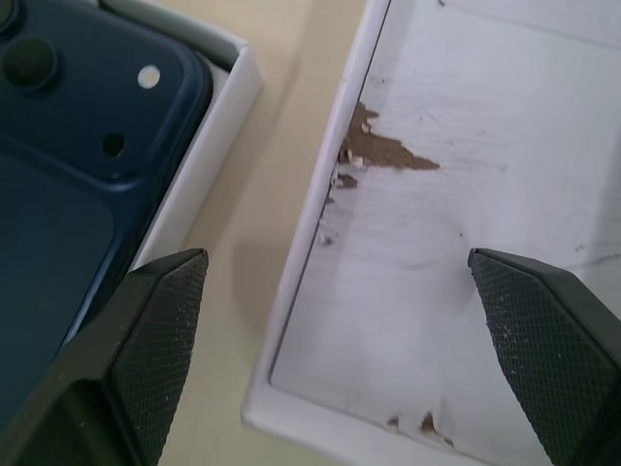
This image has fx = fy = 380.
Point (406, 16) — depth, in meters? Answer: I'd say 0.115 m.
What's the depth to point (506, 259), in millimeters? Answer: Close to 84 mm.
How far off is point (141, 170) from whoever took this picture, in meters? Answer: Close to 0.095 m.
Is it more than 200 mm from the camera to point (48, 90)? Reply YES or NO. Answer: NO
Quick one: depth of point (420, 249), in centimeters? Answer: About 10.6 cm.
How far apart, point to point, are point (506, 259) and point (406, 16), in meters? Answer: roughly 0.079 m
